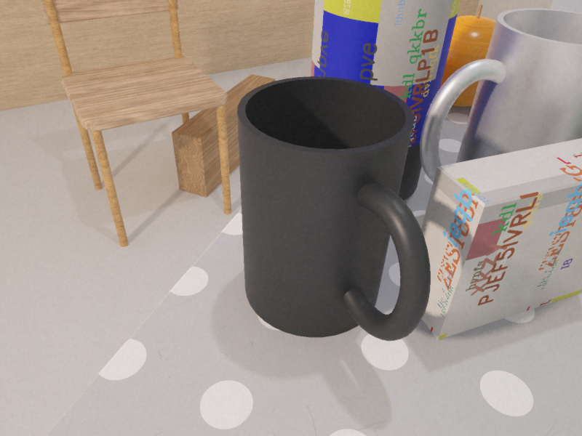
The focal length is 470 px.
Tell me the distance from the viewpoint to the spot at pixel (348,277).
7.6 in from the camera.

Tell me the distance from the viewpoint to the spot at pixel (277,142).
6.3 in from the camera.

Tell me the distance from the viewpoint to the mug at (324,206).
6.6 in from the camera.

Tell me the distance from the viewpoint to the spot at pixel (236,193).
72.6 in from the camera.

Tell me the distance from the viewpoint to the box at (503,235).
7.1 in from the camera.

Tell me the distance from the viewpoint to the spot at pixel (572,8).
55.0 in from the camera.

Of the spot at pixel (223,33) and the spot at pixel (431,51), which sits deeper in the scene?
The spot at pixel (223,33), it's more distant.

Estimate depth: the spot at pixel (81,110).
I'd estimate 53.3 in.

